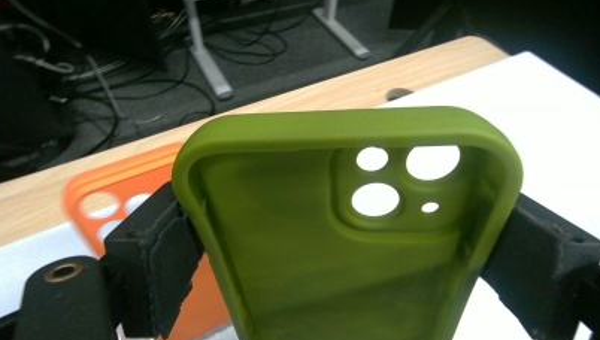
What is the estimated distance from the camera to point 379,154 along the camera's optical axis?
0.38 meters

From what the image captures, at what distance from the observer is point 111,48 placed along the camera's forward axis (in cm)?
132.0

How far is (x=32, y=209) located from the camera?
34.2 centimetres

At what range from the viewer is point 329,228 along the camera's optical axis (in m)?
0.09

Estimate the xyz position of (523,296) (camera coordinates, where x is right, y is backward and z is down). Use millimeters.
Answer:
(50, -72, 29)

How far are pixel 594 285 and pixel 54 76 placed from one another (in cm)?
159.5

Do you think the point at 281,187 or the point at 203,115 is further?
the point at 203,115

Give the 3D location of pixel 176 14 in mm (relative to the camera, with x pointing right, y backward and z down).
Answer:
(-676, -1785, -857)

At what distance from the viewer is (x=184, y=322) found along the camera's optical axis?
247 millimetres

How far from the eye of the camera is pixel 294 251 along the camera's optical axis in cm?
9.0

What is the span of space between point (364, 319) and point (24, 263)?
32.5 cm

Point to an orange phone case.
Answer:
[111,216]

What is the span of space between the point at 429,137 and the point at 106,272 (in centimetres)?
7.1

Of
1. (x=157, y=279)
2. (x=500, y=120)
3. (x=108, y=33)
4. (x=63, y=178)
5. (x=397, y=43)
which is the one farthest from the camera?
(x=397, y=43)

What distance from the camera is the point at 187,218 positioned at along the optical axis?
7.9 cm

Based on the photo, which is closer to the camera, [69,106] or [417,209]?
[417,209]

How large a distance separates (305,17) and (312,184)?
1.95m

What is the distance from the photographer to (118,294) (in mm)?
65
